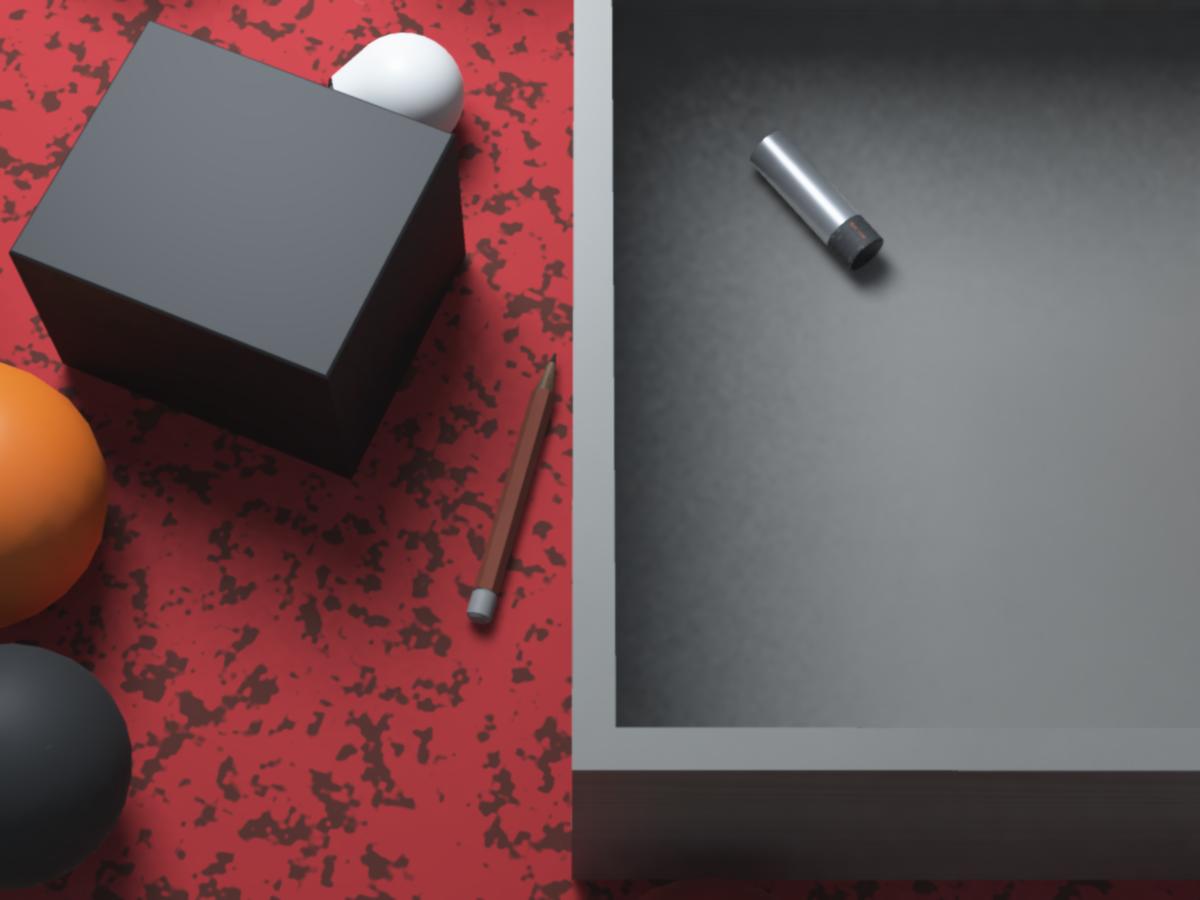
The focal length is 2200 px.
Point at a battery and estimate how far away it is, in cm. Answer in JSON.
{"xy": [816, 200], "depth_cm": 69.3}
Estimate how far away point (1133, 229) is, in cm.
70.6
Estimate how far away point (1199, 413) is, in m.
0.680
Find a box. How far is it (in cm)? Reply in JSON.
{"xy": [246, 247], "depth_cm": 61.8}
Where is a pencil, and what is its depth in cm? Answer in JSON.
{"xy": [513, 498], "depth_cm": 66.2}
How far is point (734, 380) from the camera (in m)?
0.683
